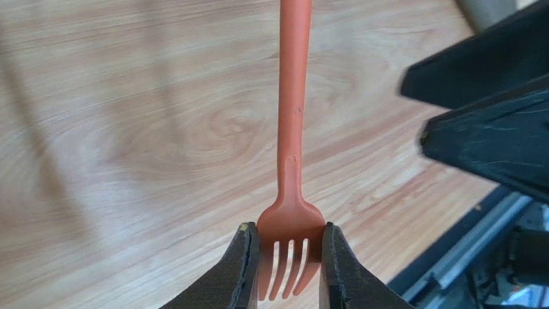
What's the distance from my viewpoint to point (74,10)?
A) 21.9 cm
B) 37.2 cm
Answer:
A) 21.9 cm
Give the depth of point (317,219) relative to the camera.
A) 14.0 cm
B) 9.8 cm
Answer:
A) 14.0 cm
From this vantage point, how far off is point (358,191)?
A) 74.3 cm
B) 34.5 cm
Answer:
B) 34.5 cm
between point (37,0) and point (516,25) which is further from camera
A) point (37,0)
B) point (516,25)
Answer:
A) point (37,0)
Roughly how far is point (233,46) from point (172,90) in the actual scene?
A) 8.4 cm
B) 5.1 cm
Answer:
B) 5.1 cm
